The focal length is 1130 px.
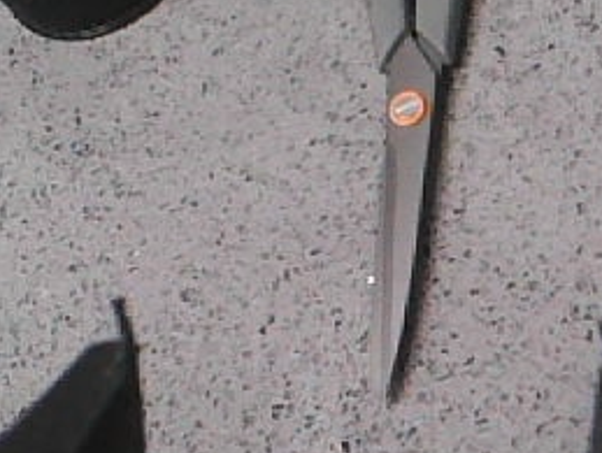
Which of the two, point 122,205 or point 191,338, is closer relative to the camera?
point 191,338

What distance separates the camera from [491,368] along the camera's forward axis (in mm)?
294

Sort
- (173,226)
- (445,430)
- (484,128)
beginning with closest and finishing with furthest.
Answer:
(445,430) → (484,128) → (173,226)

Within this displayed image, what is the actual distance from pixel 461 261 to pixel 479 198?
0.061 ft

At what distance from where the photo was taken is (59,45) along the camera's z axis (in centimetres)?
39.5

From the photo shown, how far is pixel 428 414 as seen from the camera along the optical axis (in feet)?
0.976

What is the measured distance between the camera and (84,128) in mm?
378

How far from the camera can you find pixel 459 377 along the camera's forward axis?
29.7 cm

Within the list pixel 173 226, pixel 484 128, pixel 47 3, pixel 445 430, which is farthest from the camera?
pixel 47 3

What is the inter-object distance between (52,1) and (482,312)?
17.6 centimetres

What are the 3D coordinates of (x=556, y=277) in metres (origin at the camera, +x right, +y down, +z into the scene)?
(0.066, 0.013, 0.295)

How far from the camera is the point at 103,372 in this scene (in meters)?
0.108

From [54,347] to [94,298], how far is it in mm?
18

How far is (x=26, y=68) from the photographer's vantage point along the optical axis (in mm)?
398

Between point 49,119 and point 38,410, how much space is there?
295mm

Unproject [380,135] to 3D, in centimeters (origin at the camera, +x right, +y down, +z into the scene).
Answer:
(2.3, -2.6, 33.1)

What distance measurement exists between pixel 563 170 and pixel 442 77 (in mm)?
46

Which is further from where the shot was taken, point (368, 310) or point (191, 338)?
point (191, 338)

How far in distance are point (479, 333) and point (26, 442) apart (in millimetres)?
215

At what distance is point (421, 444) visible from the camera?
29.5 centimetres

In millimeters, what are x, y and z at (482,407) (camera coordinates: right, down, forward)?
(46, 46, 292)

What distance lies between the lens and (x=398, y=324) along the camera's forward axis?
0.987ft
